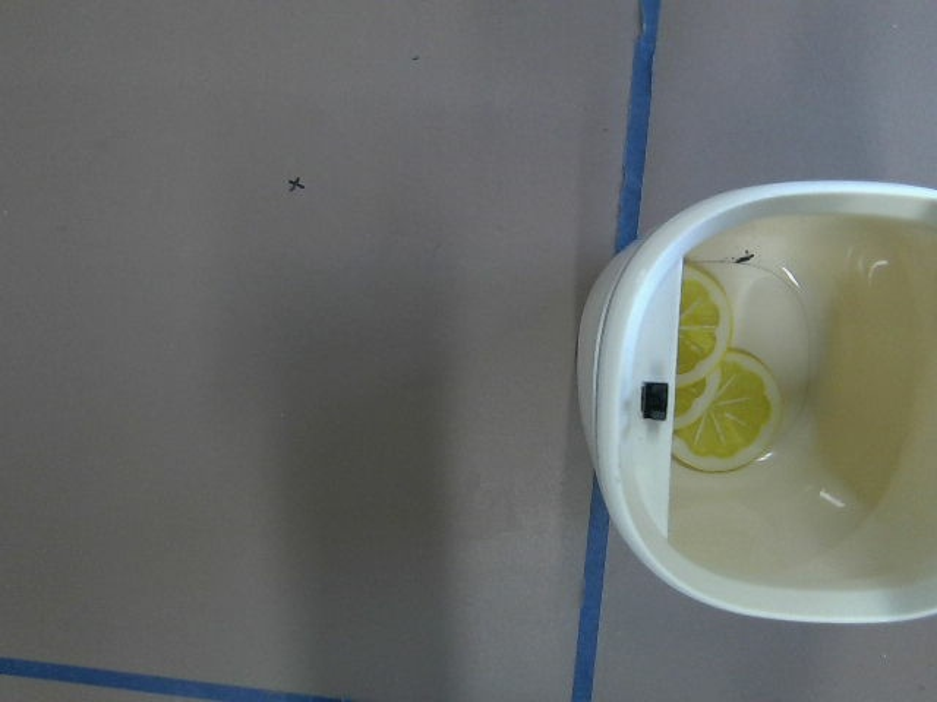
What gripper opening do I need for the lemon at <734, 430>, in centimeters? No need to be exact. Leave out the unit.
4

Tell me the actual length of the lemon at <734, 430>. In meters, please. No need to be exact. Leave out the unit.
0.06

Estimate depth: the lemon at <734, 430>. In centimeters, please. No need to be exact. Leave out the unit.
34

